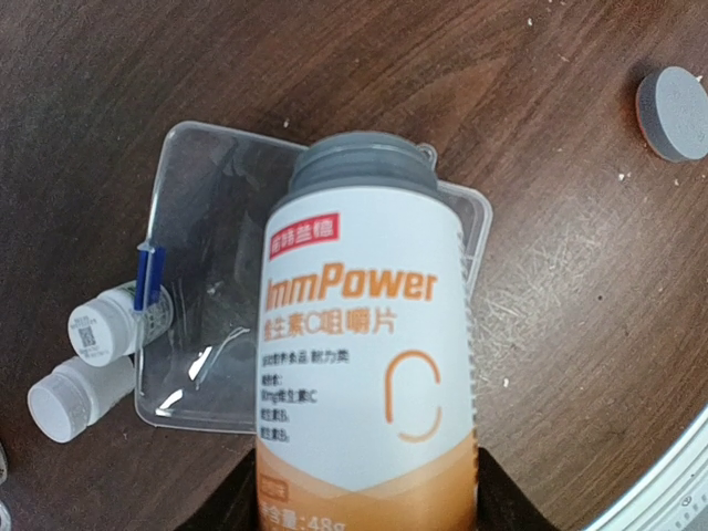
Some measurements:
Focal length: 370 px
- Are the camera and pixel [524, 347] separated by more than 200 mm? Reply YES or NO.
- NO.
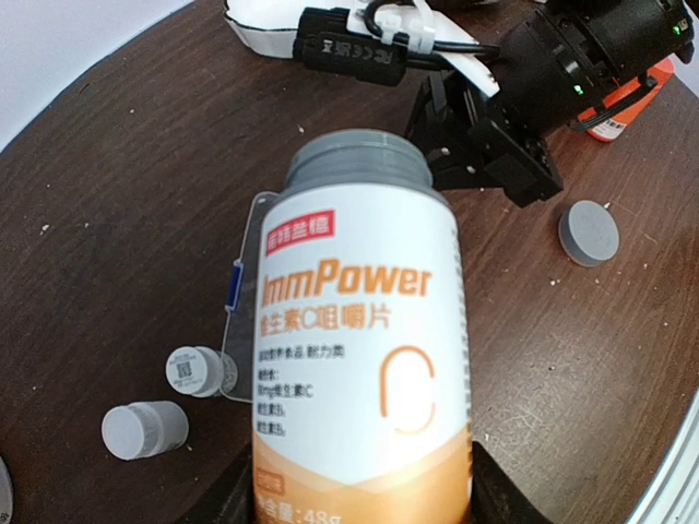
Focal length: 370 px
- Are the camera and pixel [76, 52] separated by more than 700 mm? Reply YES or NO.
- NO.
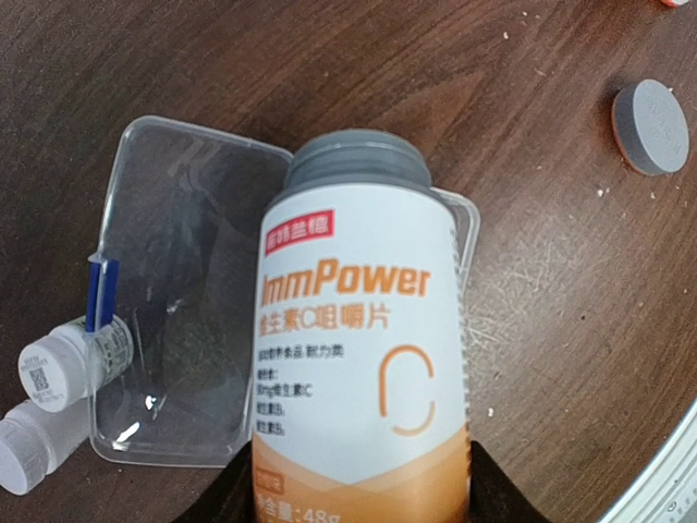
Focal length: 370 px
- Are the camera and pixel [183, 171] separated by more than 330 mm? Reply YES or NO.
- NO.
